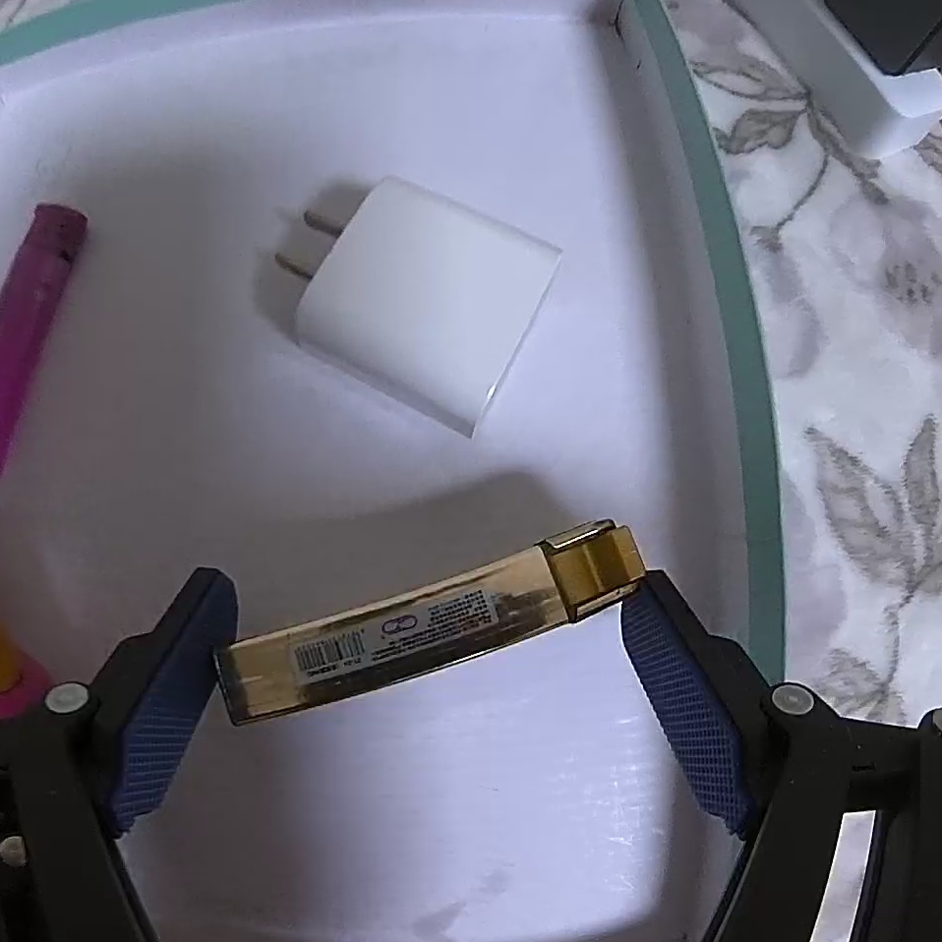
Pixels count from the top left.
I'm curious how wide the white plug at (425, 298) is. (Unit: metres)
I'd estimate 0.042 m.
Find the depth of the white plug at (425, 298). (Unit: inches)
Close to 4.5 in.
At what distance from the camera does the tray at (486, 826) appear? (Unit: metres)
About 0.118 m.
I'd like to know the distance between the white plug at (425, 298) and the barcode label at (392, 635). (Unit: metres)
Approximately 0.063 m.
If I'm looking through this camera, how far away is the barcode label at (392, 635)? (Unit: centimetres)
I'd estimate 10.1 cm.
